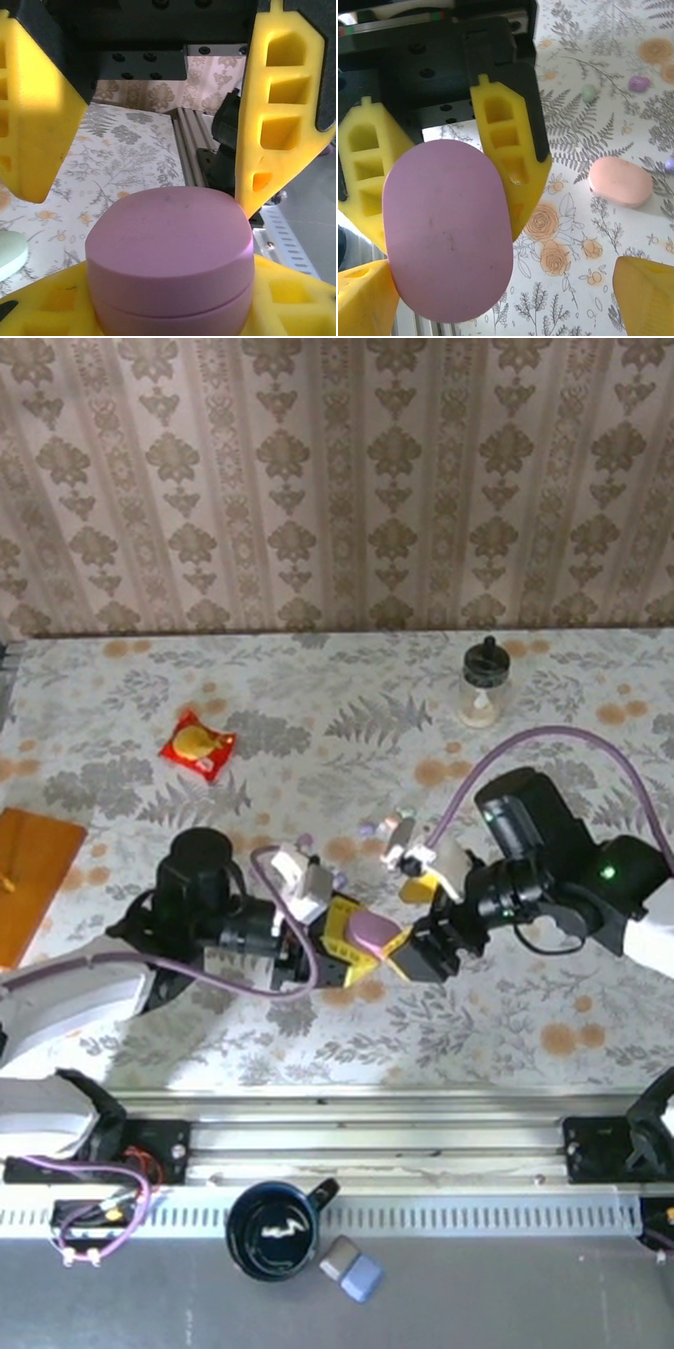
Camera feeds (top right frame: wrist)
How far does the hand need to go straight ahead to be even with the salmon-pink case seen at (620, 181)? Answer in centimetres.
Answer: 15.8cm
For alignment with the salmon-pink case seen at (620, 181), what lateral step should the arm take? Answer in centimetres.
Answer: Right by 11.0cm
